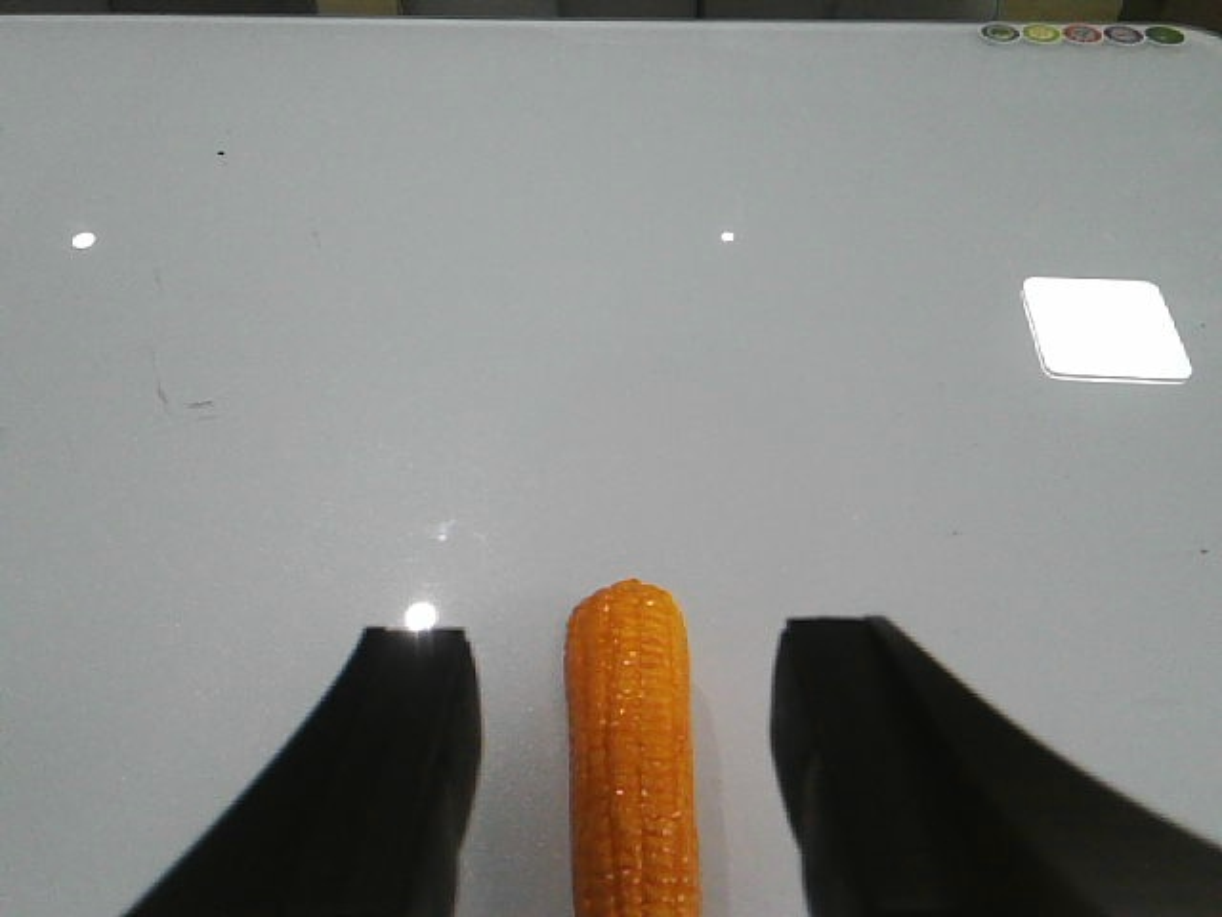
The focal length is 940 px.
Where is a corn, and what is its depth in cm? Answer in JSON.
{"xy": [625, 650], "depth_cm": 31.9}
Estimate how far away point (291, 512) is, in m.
0.414
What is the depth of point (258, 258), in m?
0.530
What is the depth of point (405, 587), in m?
0.387
